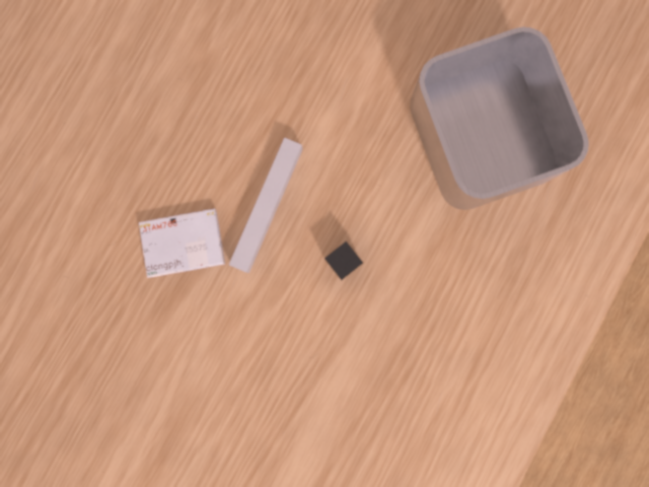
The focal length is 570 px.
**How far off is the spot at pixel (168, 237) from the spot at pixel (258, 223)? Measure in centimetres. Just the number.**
7

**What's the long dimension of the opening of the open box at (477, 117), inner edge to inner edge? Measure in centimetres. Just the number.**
9

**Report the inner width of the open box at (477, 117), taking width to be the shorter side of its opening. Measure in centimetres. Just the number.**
8

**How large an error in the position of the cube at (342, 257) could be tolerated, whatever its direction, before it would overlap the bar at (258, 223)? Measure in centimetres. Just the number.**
5

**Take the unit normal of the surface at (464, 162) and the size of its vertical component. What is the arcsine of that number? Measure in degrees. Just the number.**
90

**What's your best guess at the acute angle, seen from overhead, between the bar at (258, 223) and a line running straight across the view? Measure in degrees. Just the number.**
67

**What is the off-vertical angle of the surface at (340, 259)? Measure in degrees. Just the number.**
90

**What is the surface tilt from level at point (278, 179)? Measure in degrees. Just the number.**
0

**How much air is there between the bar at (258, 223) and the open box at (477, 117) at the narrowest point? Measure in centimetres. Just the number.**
9

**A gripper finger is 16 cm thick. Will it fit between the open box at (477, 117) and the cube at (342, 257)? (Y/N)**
N

